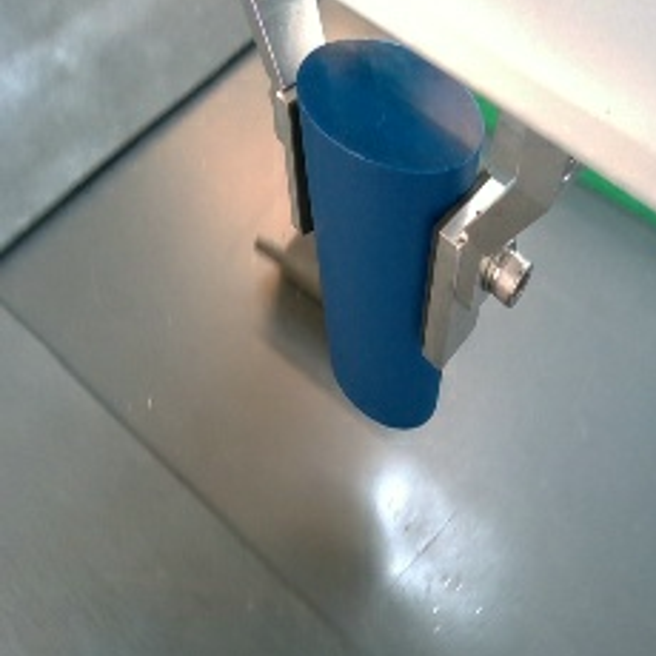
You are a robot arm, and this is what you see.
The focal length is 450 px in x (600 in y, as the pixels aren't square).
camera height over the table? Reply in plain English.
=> The camera is at 26.8 cm.
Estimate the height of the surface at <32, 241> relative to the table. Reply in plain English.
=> Its height is 0.0 cm.
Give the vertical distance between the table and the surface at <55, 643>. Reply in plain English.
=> It's 7.7 cm up.
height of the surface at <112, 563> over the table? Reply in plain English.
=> Its height is 5.4 cm.
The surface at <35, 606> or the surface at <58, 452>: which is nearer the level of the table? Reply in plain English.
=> It's the surface at <58, 452>.
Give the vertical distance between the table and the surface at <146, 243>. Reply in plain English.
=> It's 0.0 cm up.
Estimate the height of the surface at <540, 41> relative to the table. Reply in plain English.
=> Its height is 23.4 cm.
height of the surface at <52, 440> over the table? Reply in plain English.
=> It's 4.0 cm up.
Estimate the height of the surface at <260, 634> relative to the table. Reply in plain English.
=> Its height is 3.4 cm.
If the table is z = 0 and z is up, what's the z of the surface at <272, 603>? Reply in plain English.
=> It's 2.2 cm up.
